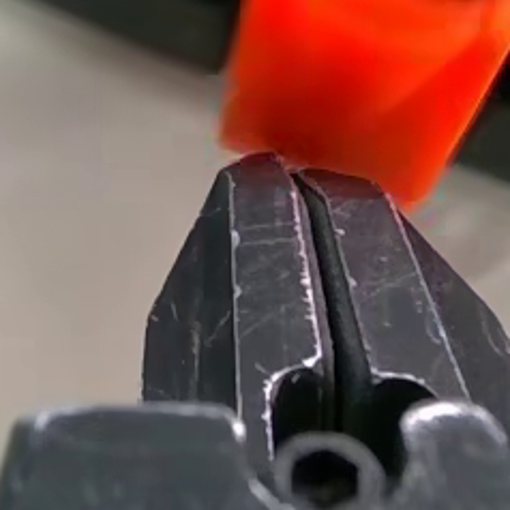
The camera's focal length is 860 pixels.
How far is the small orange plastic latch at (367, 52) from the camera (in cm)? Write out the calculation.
True size ≈ 2.8 cm
Edge pixels: (242, 9), (487, 94)
Apparent size = √((487 - 242)² + (94 - 9)²) = 259 px
Distance = focal length × true size / apparent size = 860 × 2.8 / 259 = 9.3 cm
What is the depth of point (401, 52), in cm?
8.6
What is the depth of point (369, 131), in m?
0.095
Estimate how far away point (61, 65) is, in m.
0.131
